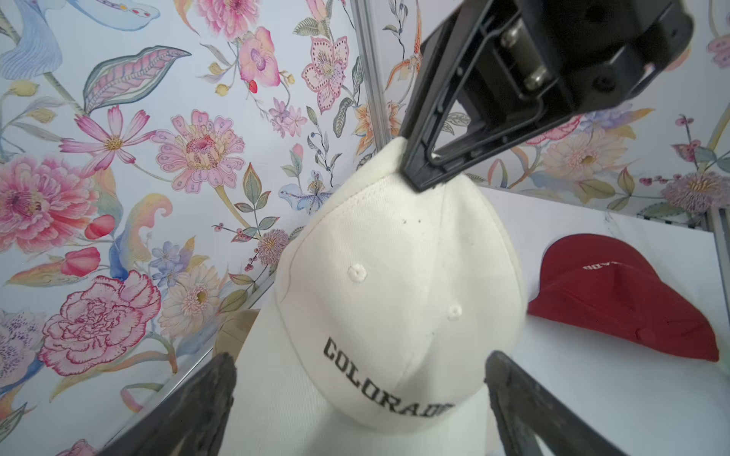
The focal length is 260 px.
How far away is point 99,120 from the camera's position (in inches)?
13.89

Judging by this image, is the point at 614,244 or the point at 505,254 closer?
the point at 505,254

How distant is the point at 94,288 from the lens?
1.270 feet

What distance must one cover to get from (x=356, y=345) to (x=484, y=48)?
128 mm

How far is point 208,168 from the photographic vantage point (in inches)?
18.96

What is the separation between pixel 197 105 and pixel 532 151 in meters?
0.72

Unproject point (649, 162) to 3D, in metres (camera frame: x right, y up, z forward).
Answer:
(0.571, 0.112, 0.507)

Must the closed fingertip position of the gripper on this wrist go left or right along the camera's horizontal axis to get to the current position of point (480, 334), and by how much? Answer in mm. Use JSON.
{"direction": "right", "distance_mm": 54}

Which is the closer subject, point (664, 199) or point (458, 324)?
point (458, 324)

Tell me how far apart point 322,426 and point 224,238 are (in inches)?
19.96

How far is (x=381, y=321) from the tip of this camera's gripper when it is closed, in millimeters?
19

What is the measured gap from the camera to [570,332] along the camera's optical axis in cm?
39.7

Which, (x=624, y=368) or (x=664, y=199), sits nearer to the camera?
(x=624, y=368)

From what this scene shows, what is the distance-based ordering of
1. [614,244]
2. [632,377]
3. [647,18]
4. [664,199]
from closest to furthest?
[647,18], [632,377], [614,244], [664,199]

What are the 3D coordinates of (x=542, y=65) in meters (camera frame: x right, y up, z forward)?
(0.074, 0.060, 0.105)

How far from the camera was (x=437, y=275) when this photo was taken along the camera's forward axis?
0.11 meters

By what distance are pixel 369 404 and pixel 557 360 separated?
407mm

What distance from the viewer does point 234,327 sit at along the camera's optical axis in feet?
1.27

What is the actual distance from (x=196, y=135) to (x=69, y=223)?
0.683 ft

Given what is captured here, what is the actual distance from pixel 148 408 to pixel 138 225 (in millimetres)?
321

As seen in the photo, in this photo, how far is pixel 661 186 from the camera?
51.9 cm

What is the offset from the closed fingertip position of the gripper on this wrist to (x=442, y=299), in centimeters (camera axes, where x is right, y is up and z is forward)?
(3.6, 1.8, 1.8)

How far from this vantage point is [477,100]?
0.13 metres

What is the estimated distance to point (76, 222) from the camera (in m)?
0.35

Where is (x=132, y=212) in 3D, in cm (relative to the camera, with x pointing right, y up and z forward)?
(-36.0, 1.5, 40.3)

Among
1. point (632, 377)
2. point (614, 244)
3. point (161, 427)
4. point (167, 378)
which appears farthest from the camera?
point (167, 378)

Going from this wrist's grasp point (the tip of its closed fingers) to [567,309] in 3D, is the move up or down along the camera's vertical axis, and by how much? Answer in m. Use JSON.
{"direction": "down", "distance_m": 0.064}
